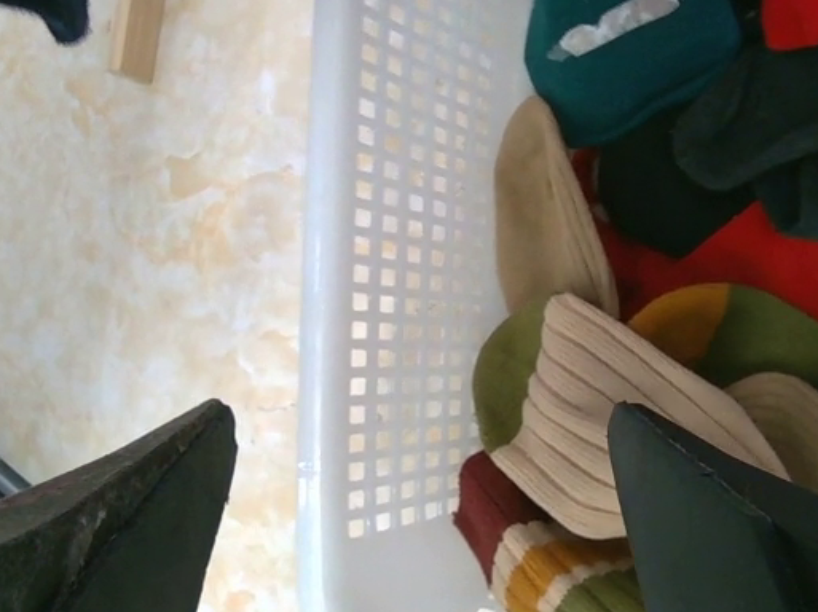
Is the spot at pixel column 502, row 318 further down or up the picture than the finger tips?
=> up
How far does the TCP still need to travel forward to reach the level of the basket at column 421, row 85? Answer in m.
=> 0.173 m
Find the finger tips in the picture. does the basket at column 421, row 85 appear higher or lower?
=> higher
